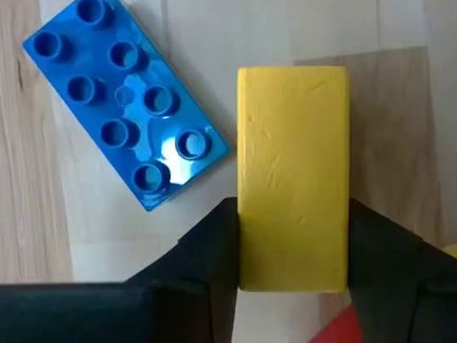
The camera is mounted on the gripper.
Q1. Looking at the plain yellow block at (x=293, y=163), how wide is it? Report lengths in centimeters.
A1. about 2.8 cm

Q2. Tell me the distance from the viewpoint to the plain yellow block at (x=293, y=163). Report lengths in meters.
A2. about 0.087 m

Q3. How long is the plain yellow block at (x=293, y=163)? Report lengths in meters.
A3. about 0.058 m

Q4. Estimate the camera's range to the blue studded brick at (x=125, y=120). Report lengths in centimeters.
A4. about 9.9 cm

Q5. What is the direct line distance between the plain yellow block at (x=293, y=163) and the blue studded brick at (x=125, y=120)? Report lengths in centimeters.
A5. about 5.0 cm

